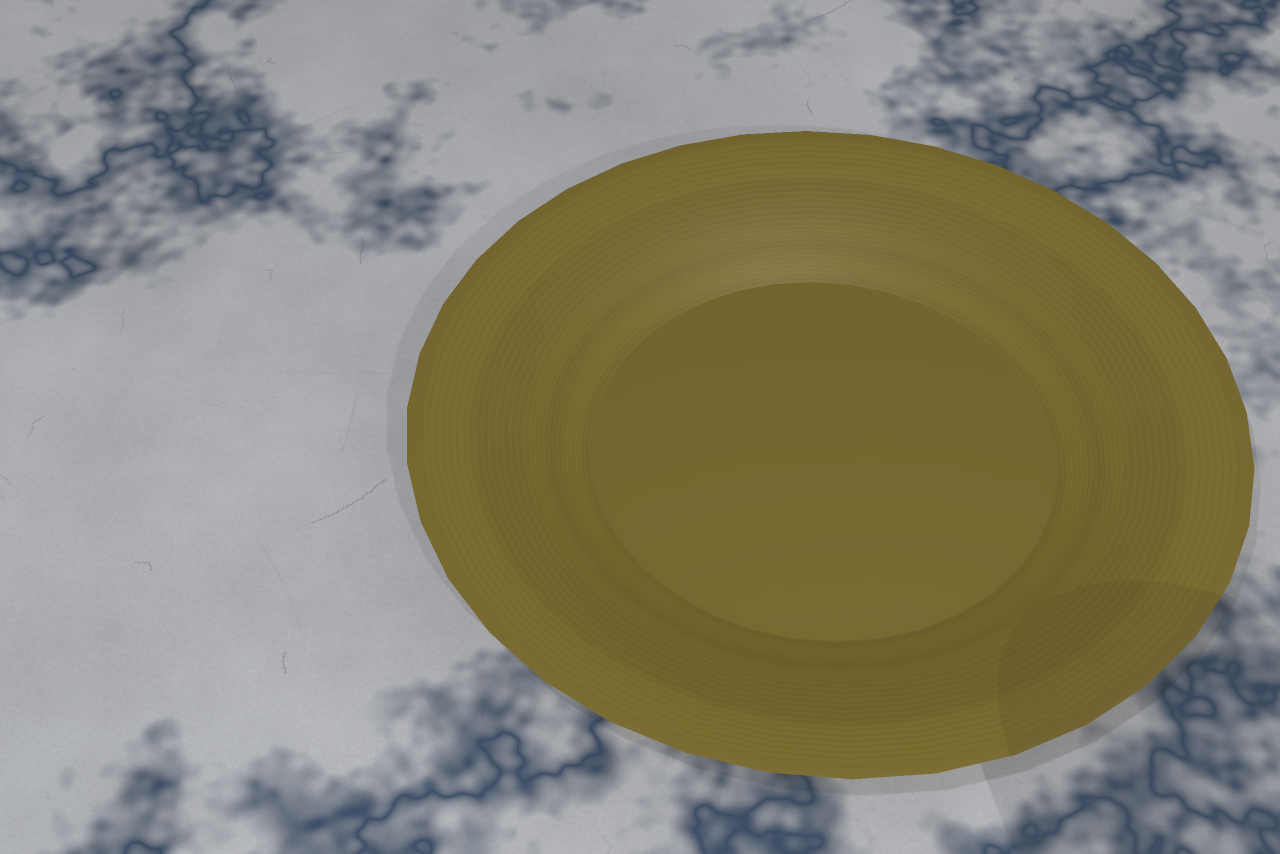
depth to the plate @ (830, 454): 0.416 meters
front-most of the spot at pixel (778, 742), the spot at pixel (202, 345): The spot at pixel (778, 742)
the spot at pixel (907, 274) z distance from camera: 0.448 meters
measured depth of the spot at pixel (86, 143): 0.487 meters
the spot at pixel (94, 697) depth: 0.382 meters
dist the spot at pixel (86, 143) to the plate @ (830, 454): 0.209 meters
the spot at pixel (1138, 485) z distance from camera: 0.402 meters
